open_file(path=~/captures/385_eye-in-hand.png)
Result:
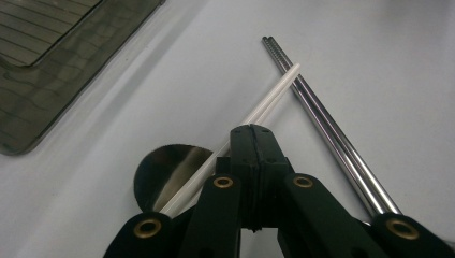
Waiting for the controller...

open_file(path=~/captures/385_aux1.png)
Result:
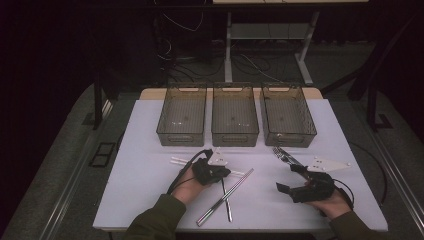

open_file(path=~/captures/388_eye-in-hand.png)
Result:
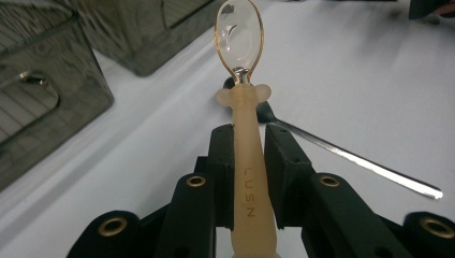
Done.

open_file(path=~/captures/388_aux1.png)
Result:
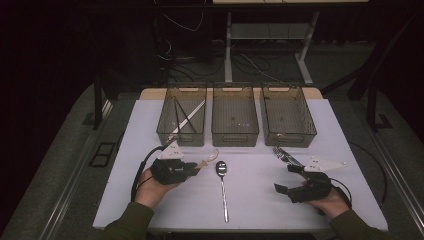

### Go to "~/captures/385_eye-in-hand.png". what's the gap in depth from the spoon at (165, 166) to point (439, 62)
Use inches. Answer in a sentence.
It's 1.8 inches farther away.

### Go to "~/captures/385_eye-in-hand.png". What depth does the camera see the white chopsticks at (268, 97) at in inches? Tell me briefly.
Looks like 5.3 inches.

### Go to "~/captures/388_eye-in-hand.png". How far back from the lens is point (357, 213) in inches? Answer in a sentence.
Point (357, 213) sits about 2.3 inches away.

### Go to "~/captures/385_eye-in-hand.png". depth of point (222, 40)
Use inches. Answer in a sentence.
Its depth is about 6.2 inches.

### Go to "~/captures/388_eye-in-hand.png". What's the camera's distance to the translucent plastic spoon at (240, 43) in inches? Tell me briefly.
5.4 inches.

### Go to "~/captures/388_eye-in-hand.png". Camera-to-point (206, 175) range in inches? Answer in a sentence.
I'd estimate 2.9 inches.

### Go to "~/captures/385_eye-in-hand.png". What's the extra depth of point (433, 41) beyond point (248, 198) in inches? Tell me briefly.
Roughly 2.9 inches.

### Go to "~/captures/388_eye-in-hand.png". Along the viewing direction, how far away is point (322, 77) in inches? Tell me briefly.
9.3 inches.

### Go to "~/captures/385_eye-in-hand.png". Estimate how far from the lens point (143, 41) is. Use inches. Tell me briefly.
About 6.3 inches.

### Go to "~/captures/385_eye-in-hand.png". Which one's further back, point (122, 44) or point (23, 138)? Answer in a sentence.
Point (122, 44) is farther.

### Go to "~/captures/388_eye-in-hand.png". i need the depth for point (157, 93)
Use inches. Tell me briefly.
8.1 inches or so.

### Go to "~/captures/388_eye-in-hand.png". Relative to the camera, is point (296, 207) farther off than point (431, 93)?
no

